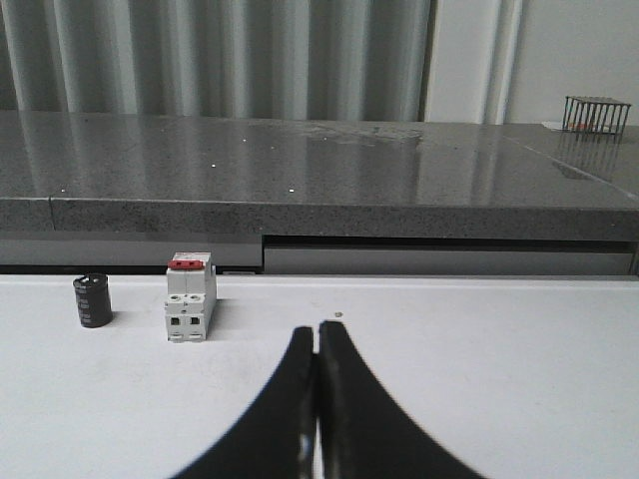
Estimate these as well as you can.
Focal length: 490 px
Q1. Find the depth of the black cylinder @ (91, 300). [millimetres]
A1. roughly 471 mm

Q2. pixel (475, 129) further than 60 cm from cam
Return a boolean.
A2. true

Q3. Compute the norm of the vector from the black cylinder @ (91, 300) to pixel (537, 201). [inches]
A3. roughly 19.5 in

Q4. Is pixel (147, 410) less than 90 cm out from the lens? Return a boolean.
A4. true

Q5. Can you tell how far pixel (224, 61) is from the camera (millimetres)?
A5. roughly 1078 mm

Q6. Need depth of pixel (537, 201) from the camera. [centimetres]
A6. roughly 58.1 cm

